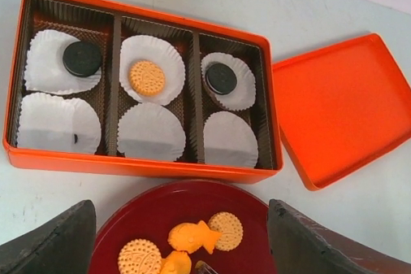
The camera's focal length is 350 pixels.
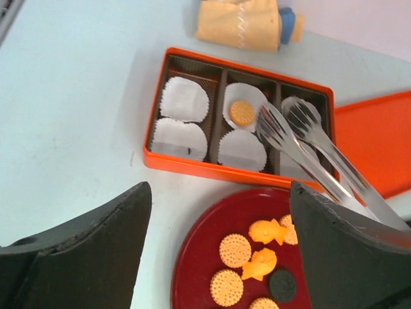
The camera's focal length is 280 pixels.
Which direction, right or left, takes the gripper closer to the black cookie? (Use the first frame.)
Left.

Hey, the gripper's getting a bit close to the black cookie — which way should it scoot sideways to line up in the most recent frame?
Right.

